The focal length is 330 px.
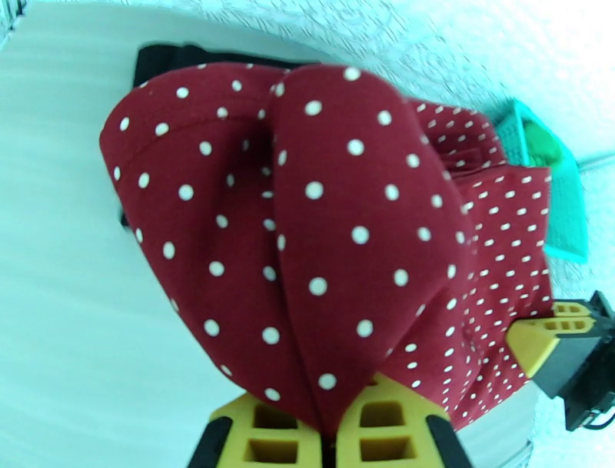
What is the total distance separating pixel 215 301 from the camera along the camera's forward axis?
0.204 ft

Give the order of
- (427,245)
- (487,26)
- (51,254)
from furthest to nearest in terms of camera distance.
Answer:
(487,26) → (51,254) → (427,245)

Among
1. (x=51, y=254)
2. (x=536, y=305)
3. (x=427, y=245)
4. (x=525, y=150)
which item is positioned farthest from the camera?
(x=525, y=150)

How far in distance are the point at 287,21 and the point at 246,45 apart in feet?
0.201

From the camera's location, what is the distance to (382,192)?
2.37 inches

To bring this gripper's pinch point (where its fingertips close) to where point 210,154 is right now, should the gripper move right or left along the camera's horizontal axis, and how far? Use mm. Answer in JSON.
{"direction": "left", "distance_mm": 26}

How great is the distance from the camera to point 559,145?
1.653 feet

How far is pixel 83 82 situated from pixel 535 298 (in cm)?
45.8

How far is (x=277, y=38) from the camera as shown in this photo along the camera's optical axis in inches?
14.77

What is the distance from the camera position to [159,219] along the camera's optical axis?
61 mm

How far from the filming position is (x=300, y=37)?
0.371m

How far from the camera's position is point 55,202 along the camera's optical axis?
225 millimetres

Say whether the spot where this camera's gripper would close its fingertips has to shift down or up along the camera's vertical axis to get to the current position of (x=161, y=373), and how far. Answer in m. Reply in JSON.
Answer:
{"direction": "down", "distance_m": 0.089}

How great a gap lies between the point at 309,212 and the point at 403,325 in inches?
1.17

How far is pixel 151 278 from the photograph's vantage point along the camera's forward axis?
26.4 cm

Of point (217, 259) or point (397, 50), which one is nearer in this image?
point (217, 259)

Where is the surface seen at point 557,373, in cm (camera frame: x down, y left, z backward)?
(9.9, -16.2, -15.2)

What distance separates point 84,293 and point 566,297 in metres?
0.916

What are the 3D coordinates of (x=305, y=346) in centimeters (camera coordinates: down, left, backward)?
(2.3, 0.3, -6.1)

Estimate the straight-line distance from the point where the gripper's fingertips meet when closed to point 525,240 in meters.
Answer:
0.139

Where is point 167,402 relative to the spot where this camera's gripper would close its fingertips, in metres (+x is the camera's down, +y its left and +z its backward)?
(0.118, 0.148, -0.156)

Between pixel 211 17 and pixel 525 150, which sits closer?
pixel 211 17

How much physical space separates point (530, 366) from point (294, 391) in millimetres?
186

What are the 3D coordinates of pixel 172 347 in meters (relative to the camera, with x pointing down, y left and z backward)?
(0.112, 0.136, -0.261)

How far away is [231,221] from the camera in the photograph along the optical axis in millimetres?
67

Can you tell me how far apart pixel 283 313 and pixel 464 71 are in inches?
18.84

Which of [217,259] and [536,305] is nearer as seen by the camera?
[217,259]
